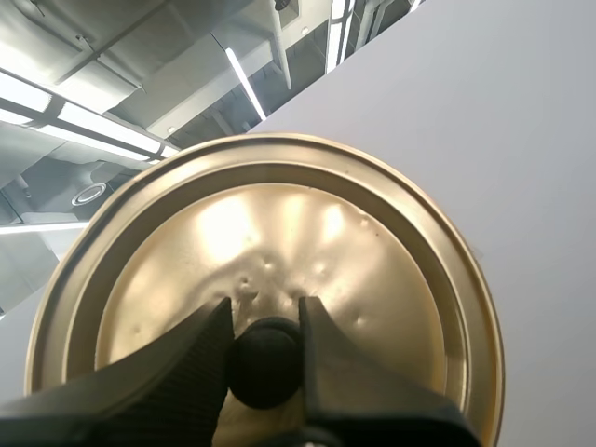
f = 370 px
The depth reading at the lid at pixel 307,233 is 14.7cm.
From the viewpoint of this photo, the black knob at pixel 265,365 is 11.6cm away.
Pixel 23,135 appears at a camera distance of 215.2cm.
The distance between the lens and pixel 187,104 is 307.0cm.
